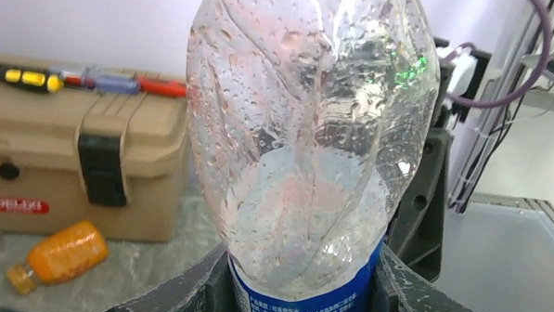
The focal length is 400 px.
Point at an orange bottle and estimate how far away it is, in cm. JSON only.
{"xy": [73, 250], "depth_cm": 55.0}
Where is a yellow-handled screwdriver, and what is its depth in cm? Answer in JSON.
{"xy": [35, 79], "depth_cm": 53.2}
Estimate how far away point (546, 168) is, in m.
1.07
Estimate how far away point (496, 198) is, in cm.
98.8
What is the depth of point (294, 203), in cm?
9.3
